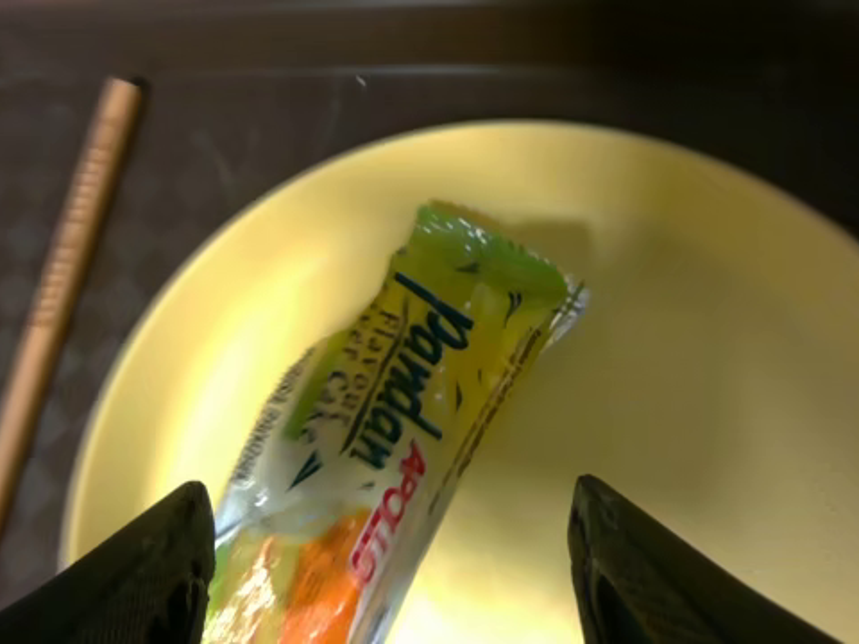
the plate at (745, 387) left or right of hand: right
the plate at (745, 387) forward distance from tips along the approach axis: 1.2 inches
